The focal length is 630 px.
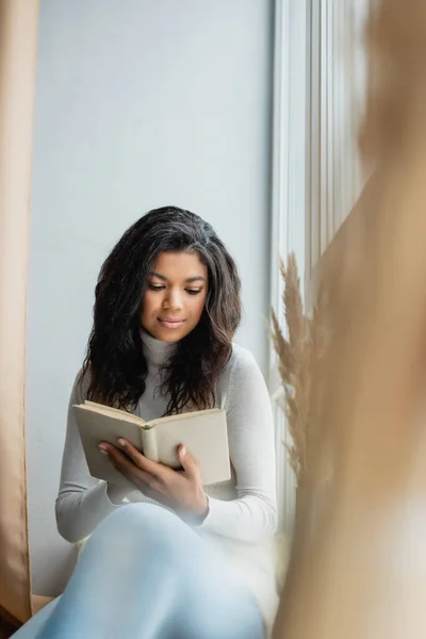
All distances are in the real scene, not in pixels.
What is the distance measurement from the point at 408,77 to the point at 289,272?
142 millimetres

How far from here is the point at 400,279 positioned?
278 mm

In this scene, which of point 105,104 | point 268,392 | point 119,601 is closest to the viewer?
point 119,601

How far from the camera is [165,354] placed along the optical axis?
3.42 ft

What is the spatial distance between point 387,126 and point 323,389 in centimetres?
12

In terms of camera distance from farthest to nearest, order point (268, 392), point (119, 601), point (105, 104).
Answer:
point (105, 104)
point (268, 392)
point (119, 601)

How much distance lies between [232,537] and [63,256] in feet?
1.87

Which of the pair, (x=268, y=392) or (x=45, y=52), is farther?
(x=45, y=52)

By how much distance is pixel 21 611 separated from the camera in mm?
1062

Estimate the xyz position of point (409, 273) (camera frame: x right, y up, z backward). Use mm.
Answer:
(86, 20, -277)

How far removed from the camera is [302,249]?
0.92 m

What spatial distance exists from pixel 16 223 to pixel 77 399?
32cm

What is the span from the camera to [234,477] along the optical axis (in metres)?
0.96

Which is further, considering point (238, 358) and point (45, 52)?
point (45, 52)

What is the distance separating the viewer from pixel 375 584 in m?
0.27

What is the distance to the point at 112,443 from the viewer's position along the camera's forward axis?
0.88 metres

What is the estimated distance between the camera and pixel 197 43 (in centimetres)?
116

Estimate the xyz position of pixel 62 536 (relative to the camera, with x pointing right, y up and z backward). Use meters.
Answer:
(-0.25, -0.36, -1.06)

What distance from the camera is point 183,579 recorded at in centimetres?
76

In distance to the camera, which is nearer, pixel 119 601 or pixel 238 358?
pixel 119 601

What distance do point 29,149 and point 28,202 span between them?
0.32ft

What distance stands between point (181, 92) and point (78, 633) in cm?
88

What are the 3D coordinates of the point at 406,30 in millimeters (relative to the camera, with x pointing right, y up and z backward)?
(87, 129, -284)
